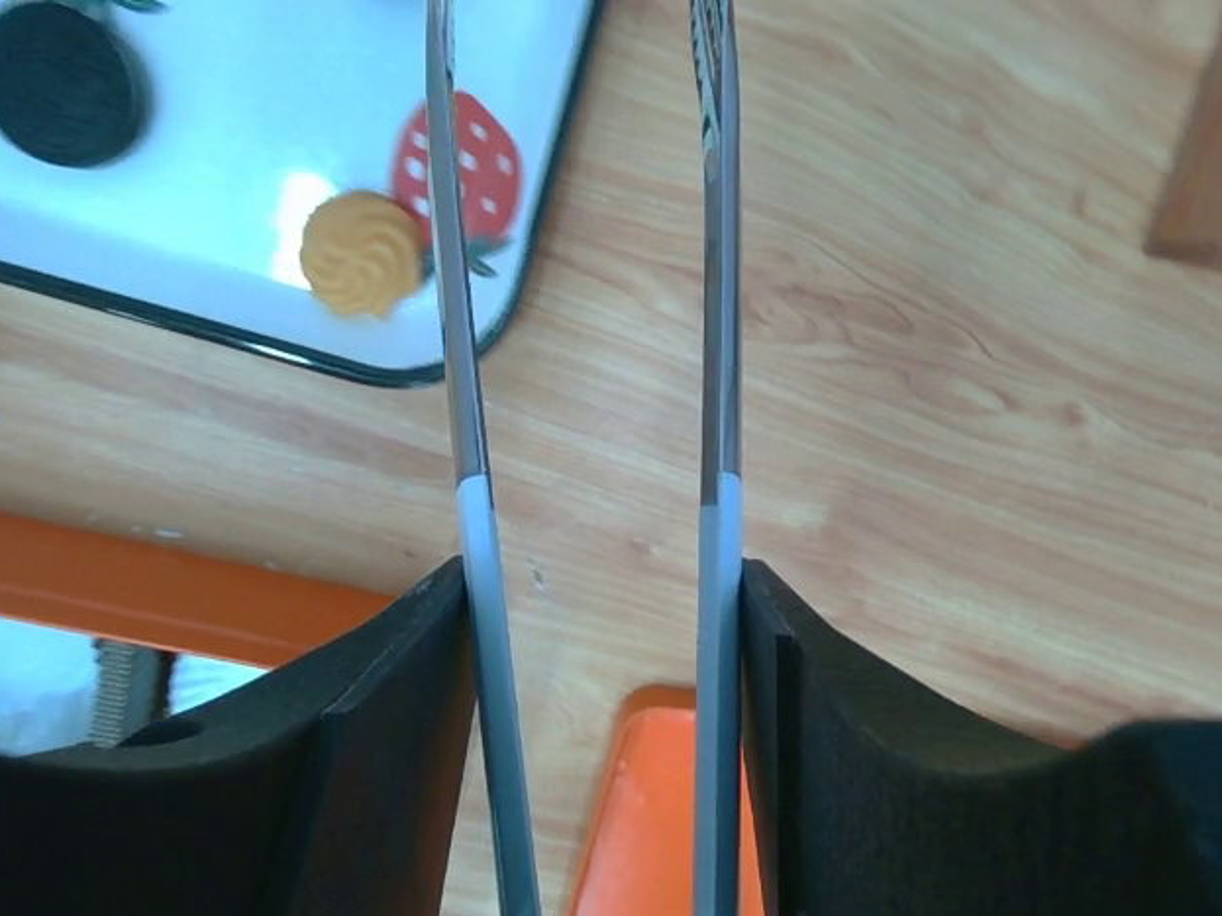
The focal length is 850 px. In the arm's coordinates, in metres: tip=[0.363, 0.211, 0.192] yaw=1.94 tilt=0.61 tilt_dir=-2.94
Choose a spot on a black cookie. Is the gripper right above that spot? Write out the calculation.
Black cookie: at (63, 83)
Going straight down, the gripper lands at: (573, 400)
Offset right in the picture ~ -0.154 m
Offset up in the picture ~ 0.104 m
Picture right, in the arm's axes = (cos(yaw), sin(yaw)) = (cos(1.94), sin(1.94)) = (-0.361, 0.933)
Picture up, in the arm's axes = (-sin(yaw), cos(yaw)) = (-0.933, -0.361)
Move = offset right * picture right + offset up * picture up = -0.154 * (-0.361, 0.933) + 0.104 * (-0.933, -0.361) = (-0.041, -0.181) m
Target = tip + move = (0.363, 0.211) + (-0.041, -0.181) = (0.322, 0.030) m
Distance to move = sqrt((-0.041)**2 + (-0.181)**2) = 0.186 m
Lined up (within 0.02 m)? 0.186 >= 0.02, so no
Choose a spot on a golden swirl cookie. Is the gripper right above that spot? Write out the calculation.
Golden swirl cookie: at (363, 246)
Going straight down, the gripper lands at: (573, 400)
Offset right in the picture ~ -0.068 m
Offset up in the picture ~ 0.055 m
Picture right, in the arm's axes = (cos(yaw), sin(yaw)) = (cos(1.94), sin(1.94)) = (-0.361, 0.933)
Picture up, in the arm's axes = (-sin(yaw), cos(yaw)) = (-0.933, -0.361)
Move = offset right * picture right + offset up * picture up = -0.068 * (-0.361, 0.933) + 0.055 * (-0.933, -0.361) = (-0.027, -0.083) m
Target = tip + move = (0.363, 0.211) + (-0.027, -0.083) = (0.336, 0.128) m
Distance to move = sqrt((-0.027)**2 + (-0.083)**2) = 0.087 m
Lined up (within 0.02 m)? 0.087 >= 0.02, so no
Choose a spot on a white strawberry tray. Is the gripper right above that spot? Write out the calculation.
White strawberry tray: at (155, 236)
Going straight down, the gripper lands at: (573, 400)
Offset right in the picture ~ -0.135 m
Offset up in the picture ~ 0.059 m
Picture right, in the arm's axes = (cos(yaw), sin(yaw)) = (cos(1.94), sin(1.94)) = (-0.361, 0.933)
Picture up, in the arm's axes = (-sin(yaw), cos(yaw)) = (-0.933, -0.361)
Move = offset right * picture right + offset up * picture up = -0.135 * (-0.361, 0.933) + 0.059 * (-0.933, -0.361) = (-0.006, -0.147) m
Target = tip + move = (0.363, 0.211) + (-0.006, -0.147) = (0.357, 0.064) m
Distance to move = sqrt((-0.006)**2 + (-0.147)**2) = 0.147 m
Lined up (within 0.02 m)? 0.147 >= 0.02, so no
